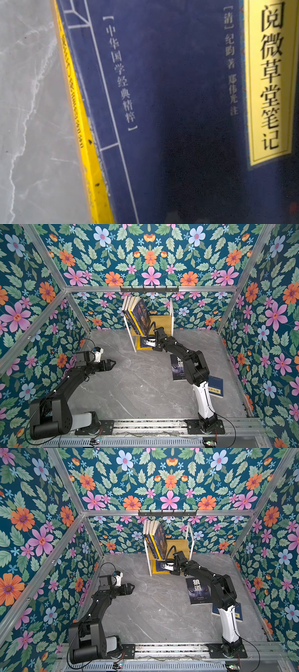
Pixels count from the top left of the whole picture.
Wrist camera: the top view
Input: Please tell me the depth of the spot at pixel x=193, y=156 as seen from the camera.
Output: 11.6 centimetres
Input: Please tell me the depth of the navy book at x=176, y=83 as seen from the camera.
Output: 10.8 centimetres
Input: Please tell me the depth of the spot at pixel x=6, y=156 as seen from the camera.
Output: 13.6 centimetres
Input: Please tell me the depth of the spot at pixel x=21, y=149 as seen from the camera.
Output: 14.1 centimetres
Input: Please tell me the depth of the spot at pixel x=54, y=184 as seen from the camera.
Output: 15.1 centimetres
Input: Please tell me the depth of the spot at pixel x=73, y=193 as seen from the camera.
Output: 15.8 centimetres
